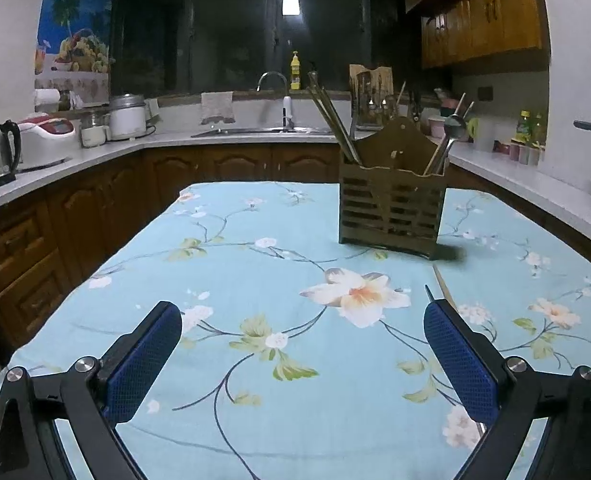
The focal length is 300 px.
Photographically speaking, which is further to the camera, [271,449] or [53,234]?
[53,234]

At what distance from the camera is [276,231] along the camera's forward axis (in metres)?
0.466

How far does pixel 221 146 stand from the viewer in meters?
1.380

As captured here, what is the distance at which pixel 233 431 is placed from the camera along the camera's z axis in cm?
16.6

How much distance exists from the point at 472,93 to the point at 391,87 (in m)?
0.586

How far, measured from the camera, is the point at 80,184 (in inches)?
37.21

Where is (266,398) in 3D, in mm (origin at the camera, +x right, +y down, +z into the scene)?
(-22, 117, 195)

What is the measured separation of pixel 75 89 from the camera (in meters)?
1.416

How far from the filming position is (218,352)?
0.234 metres

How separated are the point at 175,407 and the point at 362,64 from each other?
7.051 ft

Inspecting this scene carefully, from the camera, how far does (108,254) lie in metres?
1.167

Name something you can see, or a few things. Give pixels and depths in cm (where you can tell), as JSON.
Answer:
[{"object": "sink", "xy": [267, 130]}, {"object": "table", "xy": [243, 239], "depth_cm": 43.7}, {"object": "brown slatted utensil holder", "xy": [392, 210], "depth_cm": 38.4}, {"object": "kettle", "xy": [1, 153]}]

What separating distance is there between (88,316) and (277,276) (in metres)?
0.224

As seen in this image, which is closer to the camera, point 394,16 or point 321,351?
point 321,351

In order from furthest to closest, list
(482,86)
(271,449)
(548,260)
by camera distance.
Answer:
(482,86) → (548,260) → (271,449)

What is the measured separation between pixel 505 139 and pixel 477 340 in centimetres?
170.6

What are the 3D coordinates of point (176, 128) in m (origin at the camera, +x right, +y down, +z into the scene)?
(-0.851, -0.778, 1.864)

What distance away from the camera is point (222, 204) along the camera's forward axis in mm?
584
